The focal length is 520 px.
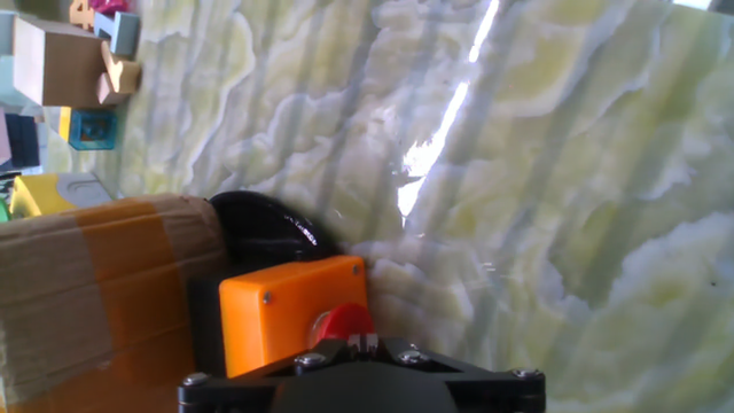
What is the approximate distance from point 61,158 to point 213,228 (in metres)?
0.321

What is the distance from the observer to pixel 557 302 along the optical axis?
0.763 ft

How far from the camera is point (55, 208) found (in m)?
0.460

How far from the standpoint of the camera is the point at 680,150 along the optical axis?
0.646 feet

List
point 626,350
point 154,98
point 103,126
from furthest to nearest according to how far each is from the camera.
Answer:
point 103,126 > point 154,98 > point 626,350

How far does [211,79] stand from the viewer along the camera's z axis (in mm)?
374

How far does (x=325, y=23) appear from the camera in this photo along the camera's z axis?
0.988 ft

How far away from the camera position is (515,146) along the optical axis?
237 mm

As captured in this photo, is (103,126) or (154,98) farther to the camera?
(103,126)

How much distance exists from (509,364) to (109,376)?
0.674 ft

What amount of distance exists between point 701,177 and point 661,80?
0.039 meters

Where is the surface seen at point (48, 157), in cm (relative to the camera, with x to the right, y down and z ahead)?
(-35.1, -4.8, 56.8)

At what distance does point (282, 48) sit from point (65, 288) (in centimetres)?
18.2

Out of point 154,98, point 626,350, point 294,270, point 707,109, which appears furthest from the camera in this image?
point 154,98

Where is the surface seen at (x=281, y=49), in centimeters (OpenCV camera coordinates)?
(-5.6, -9.5, 32.6)

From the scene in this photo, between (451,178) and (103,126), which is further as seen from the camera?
(103,126)

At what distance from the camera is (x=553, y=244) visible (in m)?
0.231

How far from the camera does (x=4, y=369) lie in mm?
240

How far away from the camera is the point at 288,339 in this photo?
25.2cm

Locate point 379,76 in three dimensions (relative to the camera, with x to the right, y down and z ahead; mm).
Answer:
(5, -68, 281)

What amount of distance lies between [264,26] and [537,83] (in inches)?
7.33

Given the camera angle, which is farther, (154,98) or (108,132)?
(108,132)

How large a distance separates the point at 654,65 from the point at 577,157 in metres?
0.045
